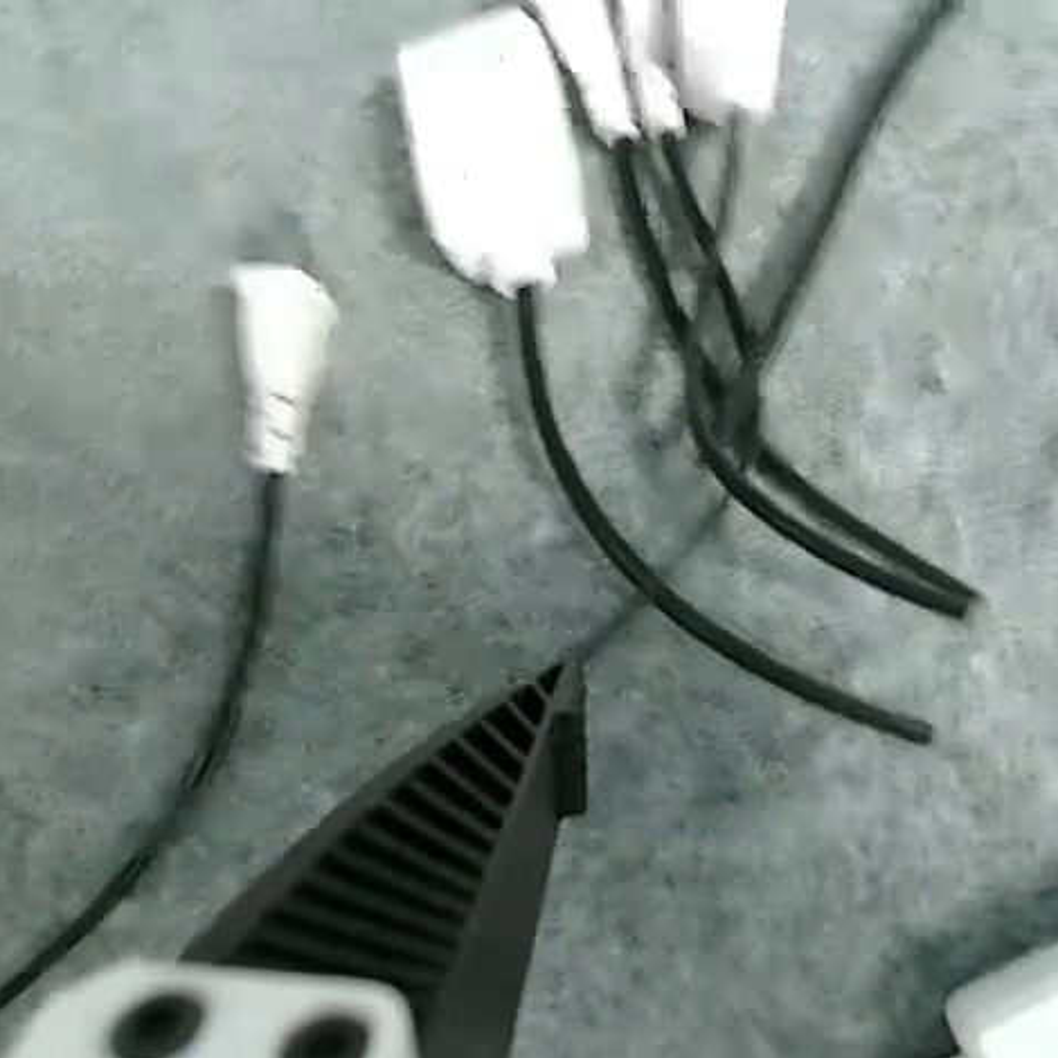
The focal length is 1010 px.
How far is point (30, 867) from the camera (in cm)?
18.9
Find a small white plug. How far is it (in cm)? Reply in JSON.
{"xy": [280, 363], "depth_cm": 19.7}
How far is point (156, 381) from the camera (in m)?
0.21
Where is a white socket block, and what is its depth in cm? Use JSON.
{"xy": [491, 147], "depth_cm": 19.9}
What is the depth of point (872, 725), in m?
0.18
